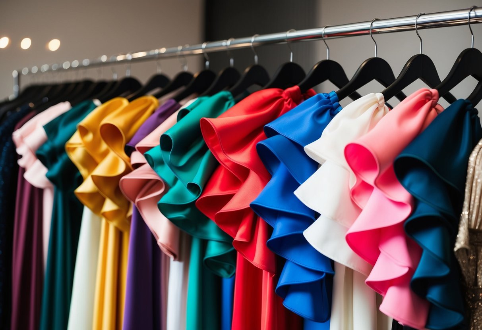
Along the camera's viewing axis, the hanger hook near (469, 23) is 1.30 metres out.
Along the camera's viewing axis, the ruffled sleeve near (291, 211) is 1.27 metres out.
Along the camera's viewing axis, point (178, 252) is 1.52 metres out.
Along the camera's viewing axis, point (115, 265) is 1.65 metres out.
Along the camera's viewing axis, point (5, 221) is 1.89 metres out.
Along the camera's viewing axis, point (475, 184) is 1.14 metres out.
